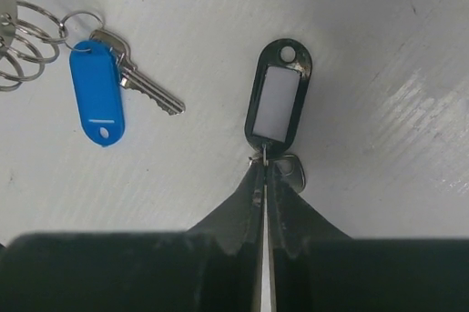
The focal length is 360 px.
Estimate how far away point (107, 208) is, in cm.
18.1
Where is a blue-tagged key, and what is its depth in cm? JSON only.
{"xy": [92, 62], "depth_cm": 15.5}
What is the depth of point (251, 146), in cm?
15.4
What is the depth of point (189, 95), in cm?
15.6
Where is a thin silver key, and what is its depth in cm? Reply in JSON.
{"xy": [133, 78], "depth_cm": 15.7}
